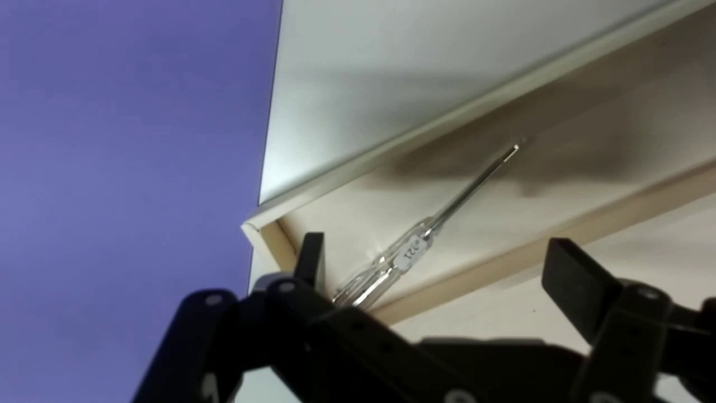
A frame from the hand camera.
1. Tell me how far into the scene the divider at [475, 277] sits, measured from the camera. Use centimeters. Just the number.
22.5
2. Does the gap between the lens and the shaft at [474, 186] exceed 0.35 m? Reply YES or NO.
NO
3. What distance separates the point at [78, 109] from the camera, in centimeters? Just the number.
21.3
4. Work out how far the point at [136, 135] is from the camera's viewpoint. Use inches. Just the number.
8.5
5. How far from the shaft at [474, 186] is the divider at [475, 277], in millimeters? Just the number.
50
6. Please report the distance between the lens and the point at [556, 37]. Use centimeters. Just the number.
19.6
